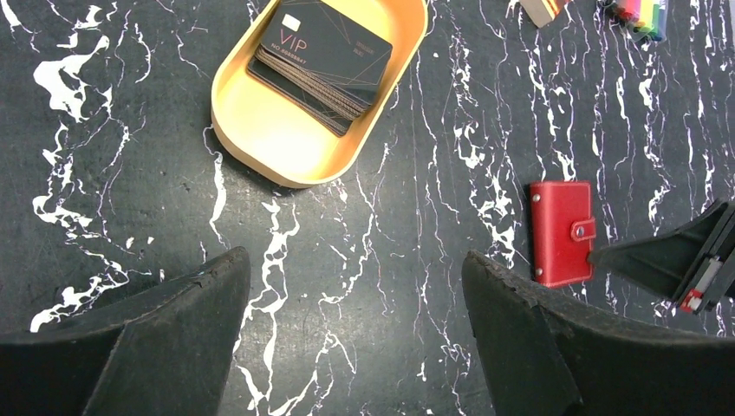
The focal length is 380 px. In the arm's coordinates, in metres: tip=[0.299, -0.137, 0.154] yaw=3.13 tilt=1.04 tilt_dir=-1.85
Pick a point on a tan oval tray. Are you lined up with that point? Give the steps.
Tan oval tray: pixel (271, 134)
Going straight down, the gripper lands at: (278, 253)
Gap right in the picture ≈ -0.010 m
Gap up in the picture ≈ 0.086 m
Picture right, in the arm's axes = (cos(yaw), sin(yaw)) = (cos(3.13), sin(3.13)) = (-1.000, 0.012)
Picture up, in the arm's axes = (-sin(yaw), cos(yaw)) = (-0.012, -1.000)
Move = gap right × picture right + gap up × picture up = -0.010 × (-1.000, 0.012) + 0.086 × (-0.012, -1.000) = (0.009, -0.086) m
New position = tip + move = (0.299, -0.137) + (0.009, -0.086) = (0.308, -0.223) m
Length of the move = √(0.009² + (-0.086)²) = 0.086 m
Lined up (within 0.02 m)? 0.086 ≥ 0.02, so no
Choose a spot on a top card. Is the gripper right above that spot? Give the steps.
Top card: pixel (315, 38)
Going straight down, the gripper lands at: (278, 253)
Gap right in the picture ≈ 0.012 m
Gap up in the picture ≈ 0.150 m
Picture right, in the arm's axes = (cos(yaw), sin(yaw)) = (cos(3.13), sin(3.13)) = (-1.000, 0.012)
Picture up, in the arm's axes = (-sin(yaw), cos(yaw)) = (-0.012, -1.000)
Move = gap right × picture right + gap up × picture up = 0.012 × (-1.000, 0.012) + 0.150 × (-0.012, -1.000) = (-0.014, -0.150) m
New position = tip + move = (0.299, -0.137) + (-0.014, -0.150) = (0.285, -0.287) m
Length of the move = √((-0.014)² + (-0.150)²) = 0.151 m
Lined up (within 0.02 m)? 0.151 ≥ 0.02, so no
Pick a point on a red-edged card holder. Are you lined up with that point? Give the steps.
Red-edged card holder: pixel (562, 220)
Going straight down, the gripper lands at: (278, 253)
Gap right in the picture ≈ 0.276 m
Gap up in the picture ≈ 0.033 m
Picture right, in the arm's axes = (cos(yaw), sin(yaw)) = (cos(3.13), sin(3.13)) = (-1.000, 0.012)
Picture up, in the arm's axes = (-sin(yaw), cos(yaw)) = (-0.012, -1.000)
Move = gap right × picture right + gap up × picture up = 0.276 × (-1.000, 0.012) + 0.033 × (-0.012, -1.000) = (-0.276, -0.030) m
New position = tip + move = (0.299, -0.137) + (-0.276, -0.030) = (0.023, -0.167) m
Length of the move = √((-0.276)² + (-0.030)²) = 0.278 m
Lined up (within 0.02 m)? 0.278 ≥ 0.02, so no
